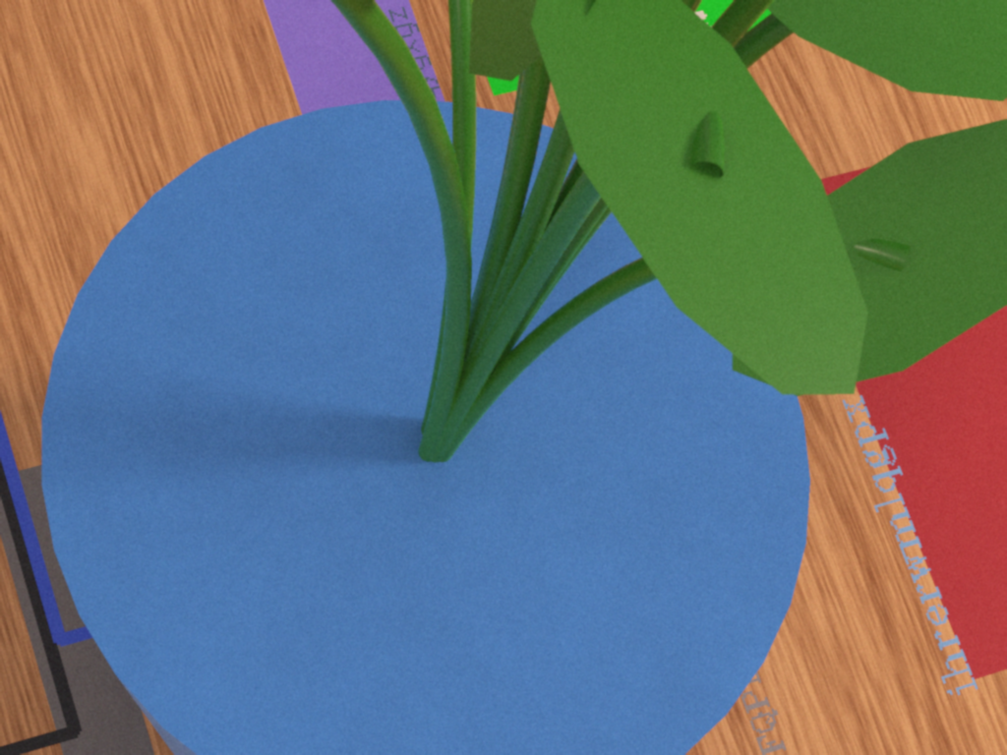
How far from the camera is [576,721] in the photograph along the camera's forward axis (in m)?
0.459

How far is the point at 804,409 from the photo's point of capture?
0.636m

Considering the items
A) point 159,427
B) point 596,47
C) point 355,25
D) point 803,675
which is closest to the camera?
point 596,47

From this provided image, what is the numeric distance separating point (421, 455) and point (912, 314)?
0.142 meters

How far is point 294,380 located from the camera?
472mm

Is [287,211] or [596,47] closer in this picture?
[596,47]

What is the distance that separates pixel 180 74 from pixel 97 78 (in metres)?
0.021

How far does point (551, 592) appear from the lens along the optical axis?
467mm

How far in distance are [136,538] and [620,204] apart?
22.1 centimetres

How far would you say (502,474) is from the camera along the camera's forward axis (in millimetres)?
473

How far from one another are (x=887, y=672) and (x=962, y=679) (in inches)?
0.76

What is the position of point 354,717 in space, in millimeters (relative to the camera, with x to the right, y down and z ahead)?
(-27, 62, 452)

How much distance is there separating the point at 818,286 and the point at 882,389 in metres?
0.380

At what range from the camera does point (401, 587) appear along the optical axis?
0.462m

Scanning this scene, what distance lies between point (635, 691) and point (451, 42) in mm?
131

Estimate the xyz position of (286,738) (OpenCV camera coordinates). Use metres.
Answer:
(-0.039, 0.065, 0.448)

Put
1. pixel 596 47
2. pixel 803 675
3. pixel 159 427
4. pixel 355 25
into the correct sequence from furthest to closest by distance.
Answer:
pixel 803 675 → pixel 159 427 → pixel 355 25 → pixel 596 47

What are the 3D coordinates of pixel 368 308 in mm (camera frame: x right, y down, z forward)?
(-26, -13, 480)

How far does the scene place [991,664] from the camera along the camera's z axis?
2.039 ft

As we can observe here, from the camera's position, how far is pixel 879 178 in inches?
13.51

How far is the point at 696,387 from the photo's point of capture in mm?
487

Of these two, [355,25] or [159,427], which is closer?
[355,25]
